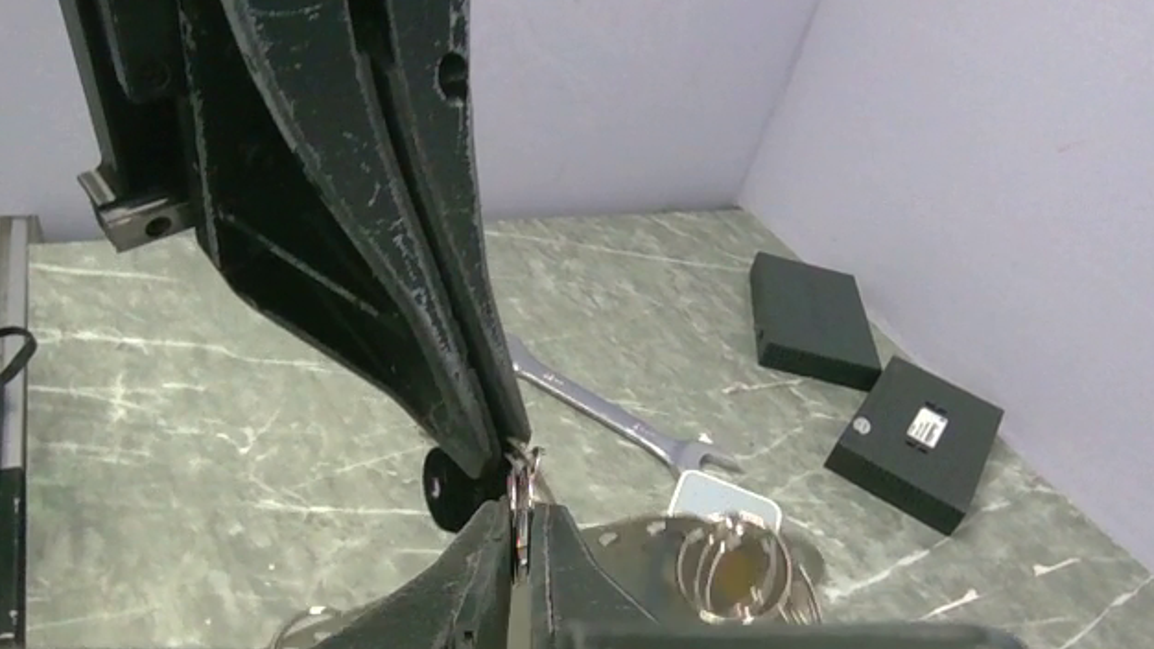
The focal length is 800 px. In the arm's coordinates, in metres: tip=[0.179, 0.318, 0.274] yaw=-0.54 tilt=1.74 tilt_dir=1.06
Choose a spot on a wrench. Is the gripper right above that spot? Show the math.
Wrench: at (681, 452)
Where the gripper would land: below the picture
Gap right in the picture ≈ 0.144 m
Gap up in the picture ≈ 0.322 m
Picture right, in the arm's axes = (cos(yaw), sin(yaw)) = (cos(-0.54), sin(-0.54)) = (0.858, -0.514)
Picture up, in the arm's axes = (-sin(yaw), cos(yaw)) = (0.514, 0.858)
Move = gap right × picture right + gap up × picture up = 0.144 × (0.858, -0.514) + 0.322 × (0.514, 0.858) = (0.289, 0.202) m
Target = tip + move = (0.179, 0.318) + (0.289, 0.202) = (0.468, 0.520) m
Distance to move = √(0.289² + 0.202²) = 0.353 m
Lined up (within 0.02 m)? 0.353 ≥ 0.02, so no
